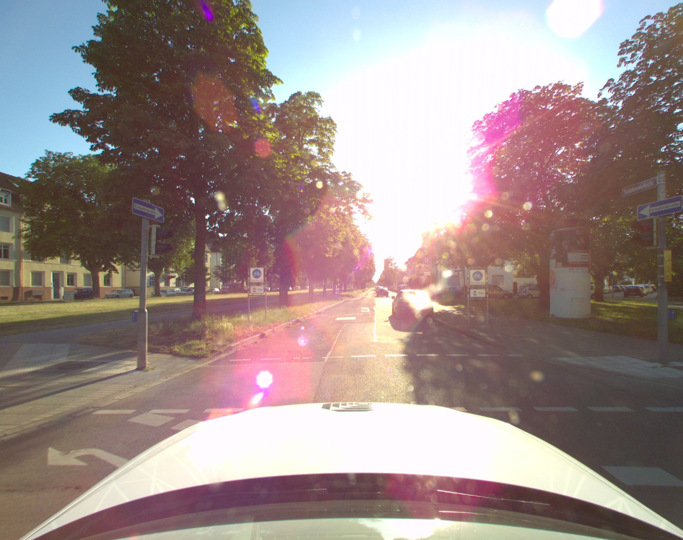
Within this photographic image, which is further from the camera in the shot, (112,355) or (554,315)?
(554,315)

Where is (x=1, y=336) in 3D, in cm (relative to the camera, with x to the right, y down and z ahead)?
(-1064, 208, 971)

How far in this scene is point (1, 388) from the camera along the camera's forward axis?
16.6 feet

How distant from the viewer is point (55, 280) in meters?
44.5

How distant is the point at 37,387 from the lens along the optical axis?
504 cm

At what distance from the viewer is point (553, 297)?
12.7 m

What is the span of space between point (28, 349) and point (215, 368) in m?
5.46

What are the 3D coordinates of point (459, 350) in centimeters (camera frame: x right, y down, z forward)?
(299, 202, 776)

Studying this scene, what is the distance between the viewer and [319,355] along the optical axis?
749 cm

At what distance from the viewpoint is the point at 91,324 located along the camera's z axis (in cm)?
1365

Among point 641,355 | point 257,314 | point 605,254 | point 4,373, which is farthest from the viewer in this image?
point 605,254

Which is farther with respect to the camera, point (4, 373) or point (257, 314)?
point (257, 314)

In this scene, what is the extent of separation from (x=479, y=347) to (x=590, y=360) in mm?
2323

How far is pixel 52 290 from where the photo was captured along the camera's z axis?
1712 inches

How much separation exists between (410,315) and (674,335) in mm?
8533

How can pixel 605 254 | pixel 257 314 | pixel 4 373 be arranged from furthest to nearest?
pixel 605 254 → pixel 257 314 → pixel 4 373

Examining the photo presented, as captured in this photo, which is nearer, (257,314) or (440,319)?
(440,319)

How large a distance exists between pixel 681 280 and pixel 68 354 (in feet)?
143

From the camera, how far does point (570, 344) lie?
8.16 m

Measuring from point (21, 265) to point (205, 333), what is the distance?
157 ft

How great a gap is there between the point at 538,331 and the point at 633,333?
2325 mm

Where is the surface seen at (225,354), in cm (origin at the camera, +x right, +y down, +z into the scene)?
(-291, 211, 773)

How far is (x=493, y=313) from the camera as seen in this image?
17032 mm
